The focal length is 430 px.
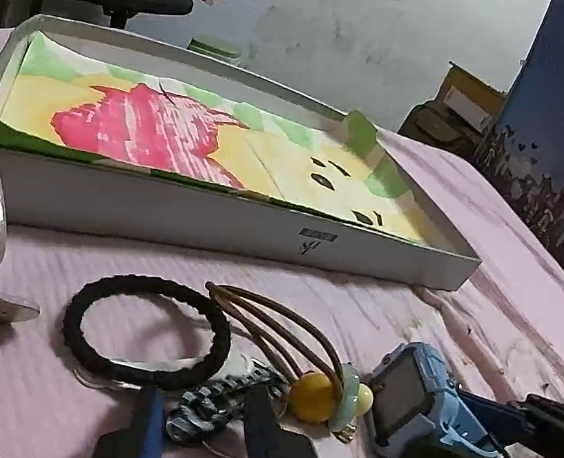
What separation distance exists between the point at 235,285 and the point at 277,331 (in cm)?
3.8

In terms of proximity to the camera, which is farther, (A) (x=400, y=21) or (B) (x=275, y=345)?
(A) (x=400, y=21)

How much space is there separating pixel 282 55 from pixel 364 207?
211.6 cm

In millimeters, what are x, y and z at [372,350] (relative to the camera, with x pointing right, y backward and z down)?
(45, -197, 57)

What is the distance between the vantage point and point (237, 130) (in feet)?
1.122

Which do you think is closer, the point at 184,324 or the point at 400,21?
the point at 184,324

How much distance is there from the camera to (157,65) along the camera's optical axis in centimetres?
36.0

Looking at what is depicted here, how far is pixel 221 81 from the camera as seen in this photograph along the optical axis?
39.8 centimetres

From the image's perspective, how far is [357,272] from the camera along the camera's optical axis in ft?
0.826

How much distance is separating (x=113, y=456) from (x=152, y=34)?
216.9cm

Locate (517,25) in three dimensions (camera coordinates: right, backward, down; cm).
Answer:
(184.2, -260.5, -158.0)

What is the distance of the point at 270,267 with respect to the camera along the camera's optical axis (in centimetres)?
21.1

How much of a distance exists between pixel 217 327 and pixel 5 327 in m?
0.071

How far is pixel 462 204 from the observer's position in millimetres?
567

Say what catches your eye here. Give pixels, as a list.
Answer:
- black-and-white patterned band [210, 414]
- black elastic hair tie [148, 330]

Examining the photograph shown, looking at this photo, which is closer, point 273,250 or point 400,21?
point 273,250

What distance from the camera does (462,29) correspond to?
249.3 centimetres

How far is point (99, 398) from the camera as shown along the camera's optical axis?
0.342ft
